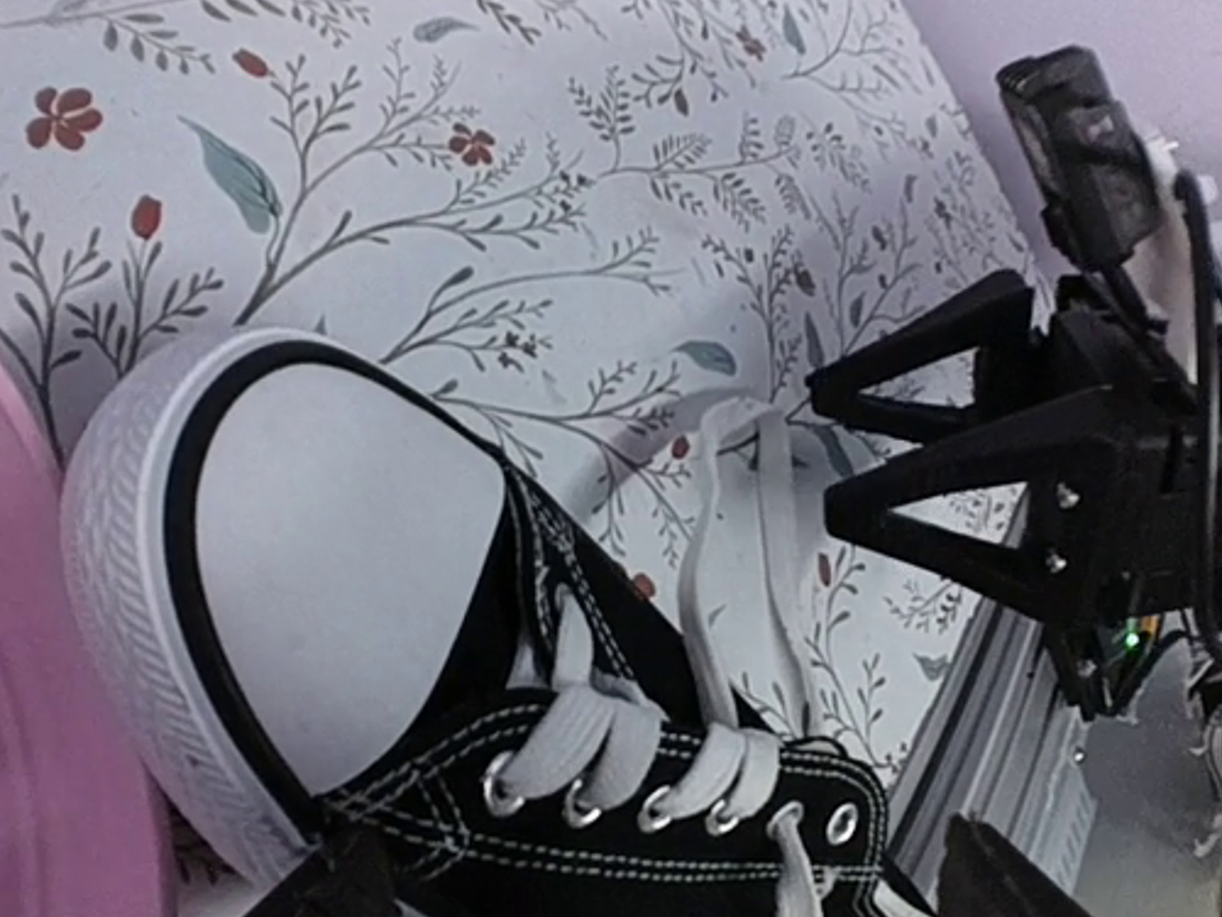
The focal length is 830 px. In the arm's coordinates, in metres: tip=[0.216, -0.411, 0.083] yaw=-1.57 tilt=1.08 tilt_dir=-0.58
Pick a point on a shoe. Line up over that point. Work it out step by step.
Shoe: at (353, 624)
Going straight down, the gripper lands at: (535, 852)
Offset right in the image ≈ -0.029 m
Offset up in the image ≈ 0.031 m
Image right, in the arm's axes = (cos(yaw), sin(yaw)) = (cos(-1.57), sin(-1.57)) = (0.001, -1.000)
Image up, in the arm's axes = (-sin(yaw), cos(yaw)) = (1.000, 0.001)
Move = offset right × image right + offset up × image up = -0.029 × (0.001, -1.000) + 0.031 × (1.000, 0.001) = (0.031, 0.029) m
Target = tip + move = (0.216, -0.411) + (0.031, 0.029) = (0.247, -0.382) m
Distance to move = √(0.031² + 0.029²) = 0.042 m
Lined up to begin with (within 0.02 m)? 0.042 ≥ 0.02, so no
